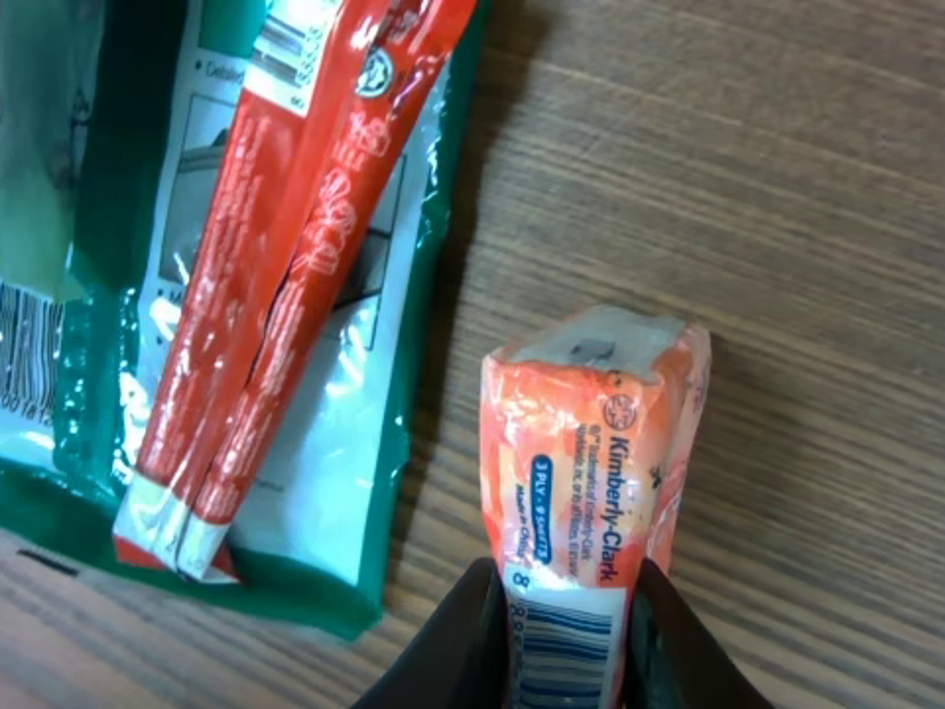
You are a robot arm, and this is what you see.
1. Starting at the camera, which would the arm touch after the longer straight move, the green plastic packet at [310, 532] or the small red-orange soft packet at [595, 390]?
the green plastic packet
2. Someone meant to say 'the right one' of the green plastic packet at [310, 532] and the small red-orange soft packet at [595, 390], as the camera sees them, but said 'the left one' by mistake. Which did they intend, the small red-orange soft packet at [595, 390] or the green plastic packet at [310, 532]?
the small red-orange soft packet
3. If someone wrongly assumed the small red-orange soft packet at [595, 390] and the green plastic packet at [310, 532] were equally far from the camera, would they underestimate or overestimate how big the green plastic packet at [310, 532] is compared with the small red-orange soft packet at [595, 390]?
underestimate
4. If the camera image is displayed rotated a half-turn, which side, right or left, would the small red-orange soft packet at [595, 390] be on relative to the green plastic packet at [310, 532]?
left
